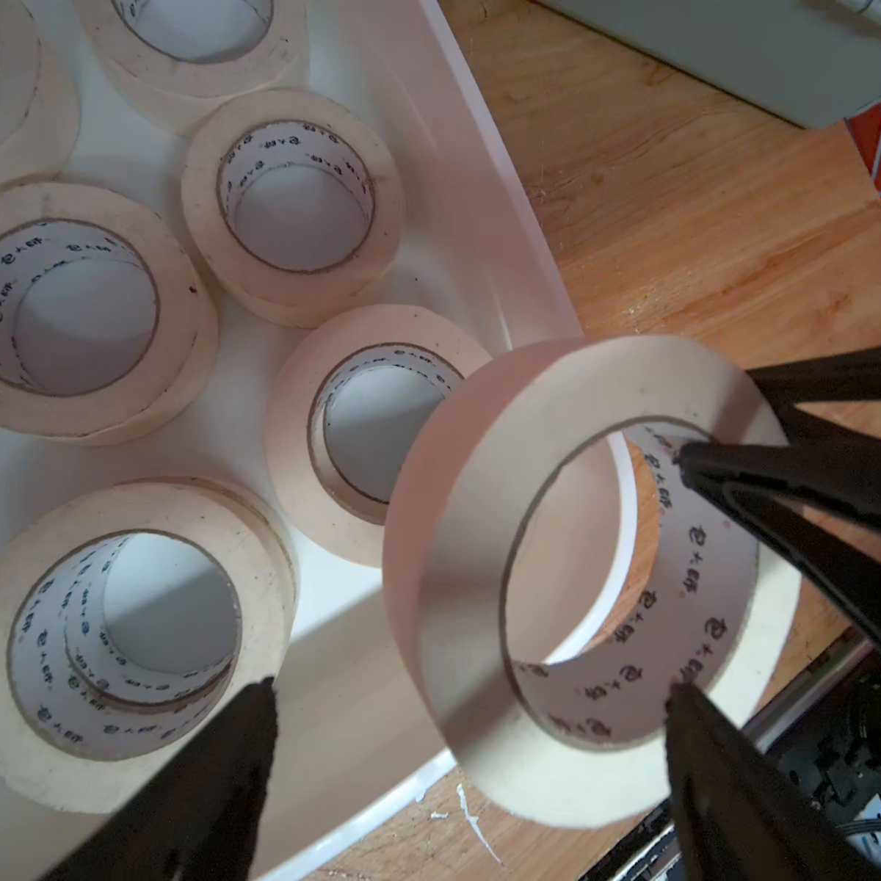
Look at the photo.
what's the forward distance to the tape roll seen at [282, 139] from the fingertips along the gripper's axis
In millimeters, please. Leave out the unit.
246
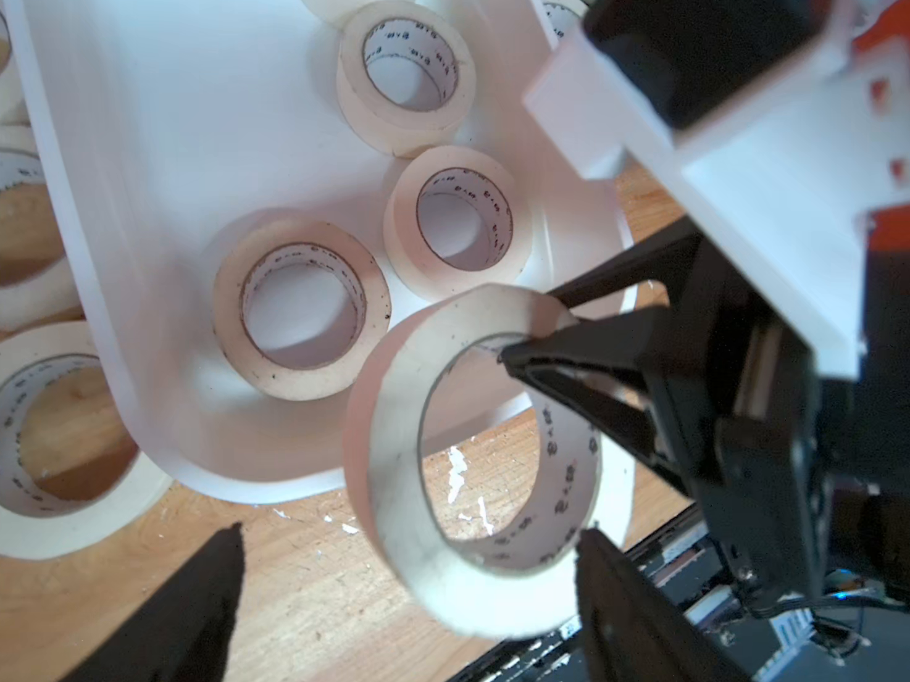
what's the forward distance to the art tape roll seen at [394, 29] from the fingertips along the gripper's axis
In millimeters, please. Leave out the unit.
344
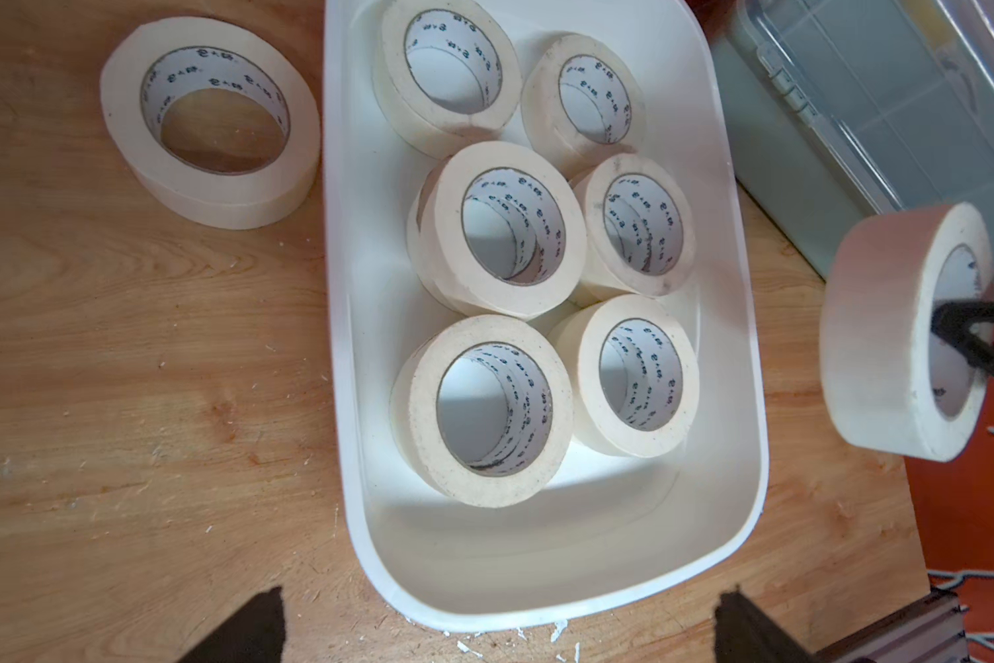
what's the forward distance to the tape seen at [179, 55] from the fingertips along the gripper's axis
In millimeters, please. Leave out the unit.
262
